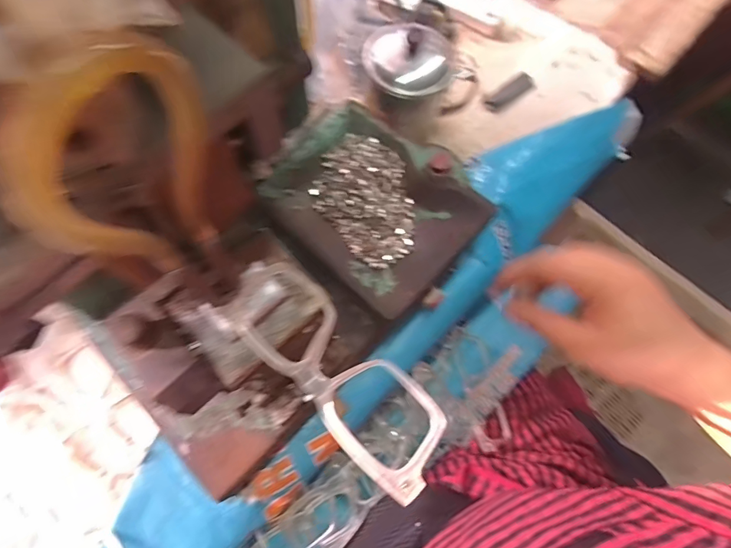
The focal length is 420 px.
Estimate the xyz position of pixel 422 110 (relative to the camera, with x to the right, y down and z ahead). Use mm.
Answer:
(61, -182, 475)

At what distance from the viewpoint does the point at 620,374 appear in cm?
29.2

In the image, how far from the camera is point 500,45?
575 millimetres

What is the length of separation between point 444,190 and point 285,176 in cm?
15.3

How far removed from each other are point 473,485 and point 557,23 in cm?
57.5

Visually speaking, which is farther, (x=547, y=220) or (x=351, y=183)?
(x=547, y=220)

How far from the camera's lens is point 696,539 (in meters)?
0.231

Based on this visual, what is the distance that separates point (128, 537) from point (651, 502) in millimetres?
389

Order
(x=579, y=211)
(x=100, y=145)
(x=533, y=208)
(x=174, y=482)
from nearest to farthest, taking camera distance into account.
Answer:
(x=100, y=145), (x=174, y=482), (x=533, y=208), (x=579, y=211)

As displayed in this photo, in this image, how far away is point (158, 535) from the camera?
0.347m

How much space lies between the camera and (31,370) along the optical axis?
389 mm

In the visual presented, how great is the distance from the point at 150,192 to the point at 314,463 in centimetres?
32.0

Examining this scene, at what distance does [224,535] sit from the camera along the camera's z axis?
14.03 inches

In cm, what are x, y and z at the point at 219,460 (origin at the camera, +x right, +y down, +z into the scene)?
(-12.2, 15.4, 34.0)

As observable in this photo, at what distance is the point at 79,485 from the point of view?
362mm

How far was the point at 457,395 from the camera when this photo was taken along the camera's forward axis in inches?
19.76

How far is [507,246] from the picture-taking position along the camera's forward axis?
467 mm

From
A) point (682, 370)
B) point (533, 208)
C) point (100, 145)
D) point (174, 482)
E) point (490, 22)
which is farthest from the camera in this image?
point (490, 22)

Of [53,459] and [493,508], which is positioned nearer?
[493,508]

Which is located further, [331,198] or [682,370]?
[331,198]

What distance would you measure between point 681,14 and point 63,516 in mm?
954

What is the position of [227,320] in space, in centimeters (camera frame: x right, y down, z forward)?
(-7.8, 2.6, 23.1)

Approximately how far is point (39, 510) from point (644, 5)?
3.035ft
